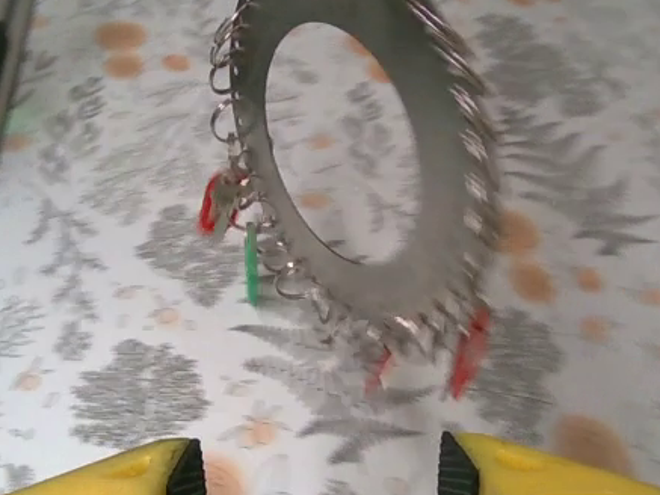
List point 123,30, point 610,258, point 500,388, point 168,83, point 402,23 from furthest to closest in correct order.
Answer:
point 123,30 > point 168,83 > point 610,258 > point 500,388 > point 402,23

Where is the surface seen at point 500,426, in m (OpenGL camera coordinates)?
(0.087, -0.091, -0.303)

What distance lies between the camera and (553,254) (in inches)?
15.12

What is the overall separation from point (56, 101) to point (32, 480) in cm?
25.8

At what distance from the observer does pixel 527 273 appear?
370 millimetres

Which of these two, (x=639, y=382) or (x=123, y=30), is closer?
(x=639, y=382)

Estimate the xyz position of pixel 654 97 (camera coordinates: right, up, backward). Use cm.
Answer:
(28.7, 13.3, -52.2)

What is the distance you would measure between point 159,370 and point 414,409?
130 mm

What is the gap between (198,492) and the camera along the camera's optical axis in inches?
3.61

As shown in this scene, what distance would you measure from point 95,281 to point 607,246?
32.3cm

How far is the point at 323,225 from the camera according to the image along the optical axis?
0.368 m

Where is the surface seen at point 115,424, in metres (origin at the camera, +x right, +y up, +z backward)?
(-0.100, -0.083, -0.272)

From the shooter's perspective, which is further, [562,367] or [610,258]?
[610,258]

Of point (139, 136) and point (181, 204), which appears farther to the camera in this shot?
point (139, 136)

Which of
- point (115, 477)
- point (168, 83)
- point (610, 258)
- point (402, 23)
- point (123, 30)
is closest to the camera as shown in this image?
point (115, 477)

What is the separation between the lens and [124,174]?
14.53 inches

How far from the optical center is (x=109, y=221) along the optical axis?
1.130ft

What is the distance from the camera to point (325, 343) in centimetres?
31.7

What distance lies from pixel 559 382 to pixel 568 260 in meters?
0.092

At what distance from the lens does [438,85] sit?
0.157m

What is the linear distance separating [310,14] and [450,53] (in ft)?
0.167

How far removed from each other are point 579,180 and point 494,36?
18.5 centimetres

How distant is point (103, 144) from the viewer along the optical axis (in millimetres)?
382
